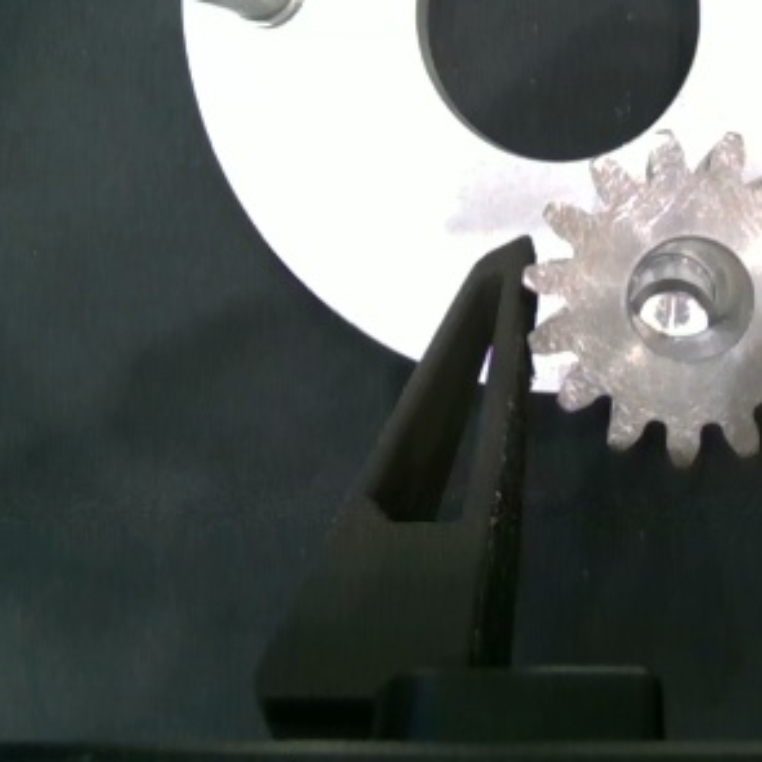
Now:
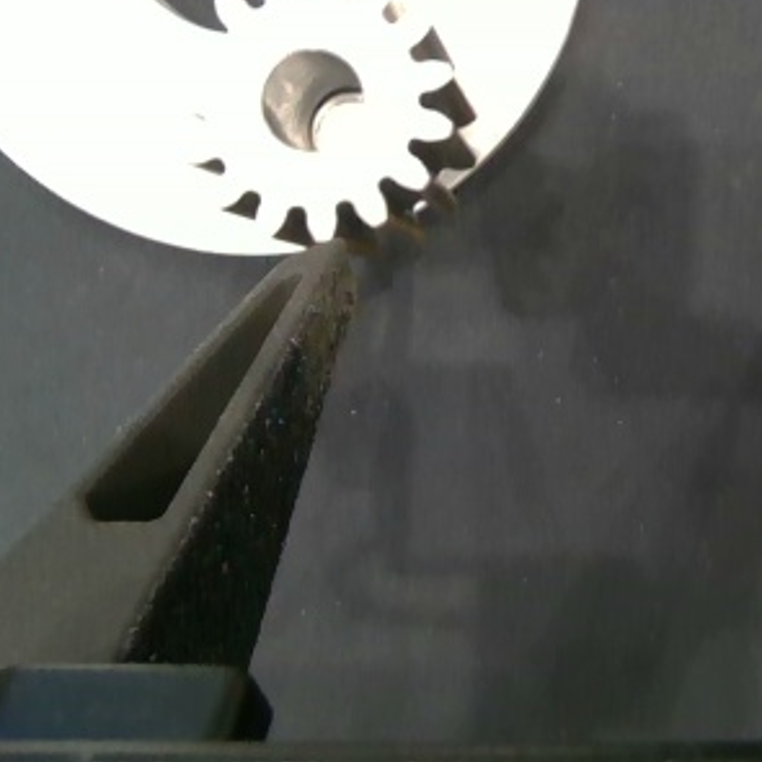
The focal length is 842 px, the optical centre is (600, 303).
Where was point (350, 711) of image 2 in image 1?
out of view
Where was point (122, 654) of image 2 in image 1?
on the gripper
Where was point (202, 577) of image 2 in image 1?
on the gripper
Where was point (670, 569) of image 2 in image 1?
out of view
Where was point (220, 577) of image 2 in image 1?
on the gripper
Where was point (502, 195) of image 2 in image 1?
out of view
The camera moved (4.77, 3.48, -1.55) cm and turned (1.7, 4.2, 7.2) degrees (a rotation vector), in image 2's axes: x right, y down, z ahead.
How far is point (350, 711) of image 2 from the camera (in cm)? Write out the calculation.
Same point in image 1: out of view, so can't triangulate
Depth by eye ≈ 19.6 cm
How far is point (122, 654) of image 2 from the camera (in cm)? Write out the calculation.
Same point in image 1: it moves with the camera, so can't triangulate
Depth by eye ≈ 6.5 cm
